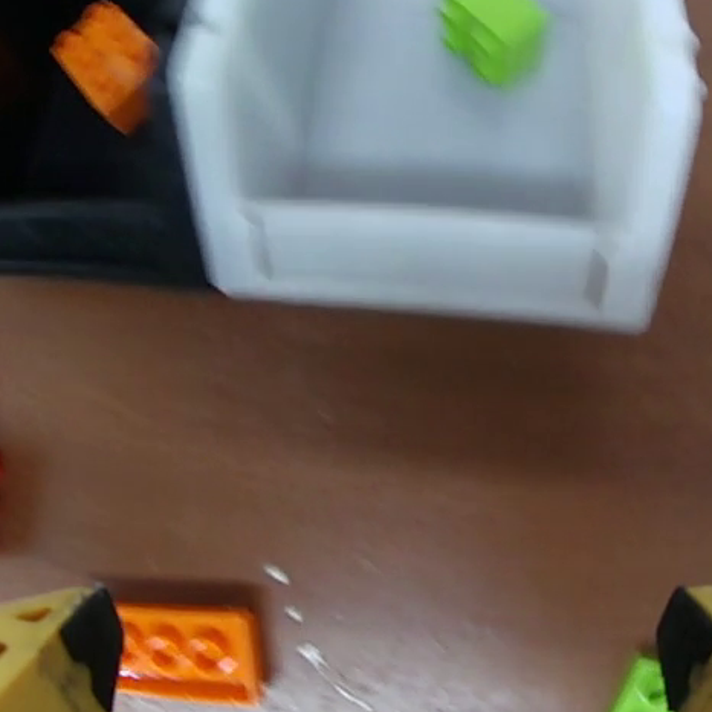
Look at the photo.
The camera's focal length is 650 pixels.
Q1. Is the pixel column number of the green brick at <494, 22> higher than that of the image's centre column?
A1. yes

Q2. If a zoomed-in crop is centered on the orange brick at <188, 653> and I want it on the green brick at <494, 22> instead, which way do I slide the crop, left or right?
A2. right

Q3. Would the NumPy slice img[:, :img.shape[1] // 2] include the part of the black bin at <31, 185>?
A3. yes

